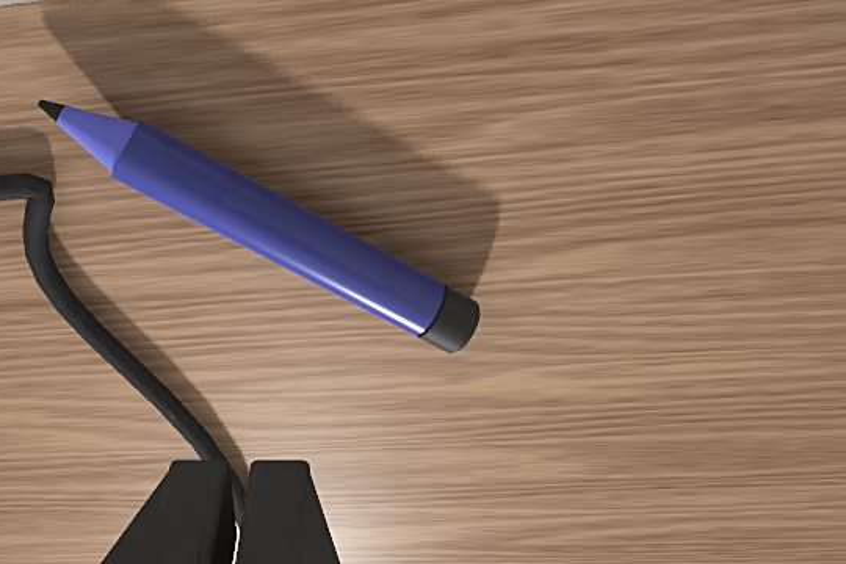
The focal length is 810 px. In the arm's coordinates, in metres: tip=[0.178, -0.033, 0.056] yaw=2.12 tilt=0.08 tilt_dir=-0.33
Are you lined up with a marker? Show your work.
Marker: at (271, 226)
Going straight down, the gripper lands at: (303, 230)
Offset right in the image ≈ -0.007 m
Offset up in the image ≈ 0.002 m
Image right, in the arm's axes = (cos(yaw), sin(yaw)) = (cos(2.12), sin(2.12)) = (-0.522, 0.853)
Image up, in the arm's axes = (-sin(yaw), cos(yaw)) = (-0.853, -0.522)
Move = offset right × image right + offset up × image up = -0.007 × (-0.522, 0.853) + 0.002 × (-0.853, -0.522) = (0.002, -0.007) m
Goal = tip + move = (0.178, -0.033) + (0.002, -0.007) = (0.180, -0.040) m
Length of the move = √(0.002² + (-0.007)²) = 0.007 m
Lined up (within 0.02 m)? 0.007 < 0.02, so yes
